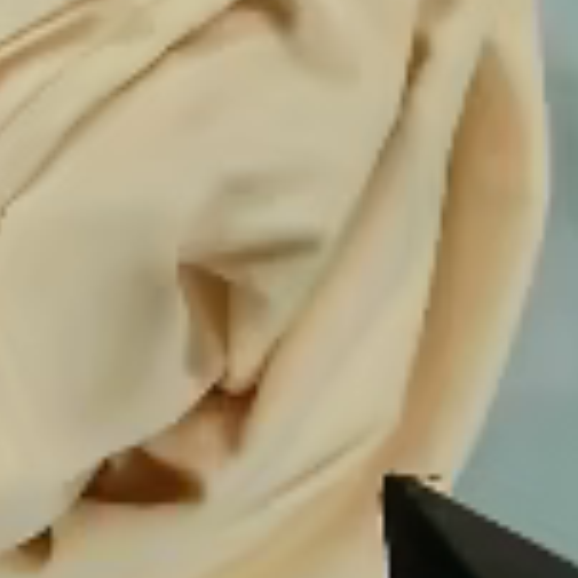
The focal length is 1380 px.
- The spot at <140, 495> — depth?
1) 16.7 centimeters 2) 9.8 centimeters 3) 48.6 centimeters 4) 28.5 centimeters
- 4
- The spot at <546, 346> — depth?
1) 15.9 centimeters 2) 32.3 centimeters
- 2
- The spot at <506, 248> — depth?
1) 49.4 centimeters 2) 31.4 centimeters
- 2
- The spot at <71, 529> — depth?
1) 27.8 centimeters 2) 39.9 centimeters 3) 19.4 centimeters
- 1
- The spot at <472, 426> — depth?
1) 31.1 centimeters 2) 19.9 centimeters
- 1
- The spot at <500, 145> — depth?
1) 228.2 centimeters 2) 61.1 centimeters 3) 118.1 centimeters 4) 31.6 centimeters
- 4
